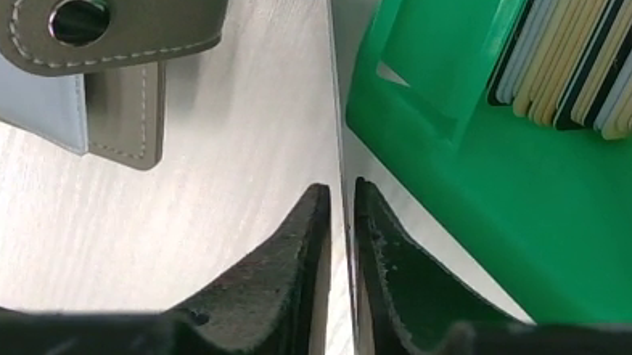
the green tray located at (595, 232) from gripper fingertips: 2.5 in
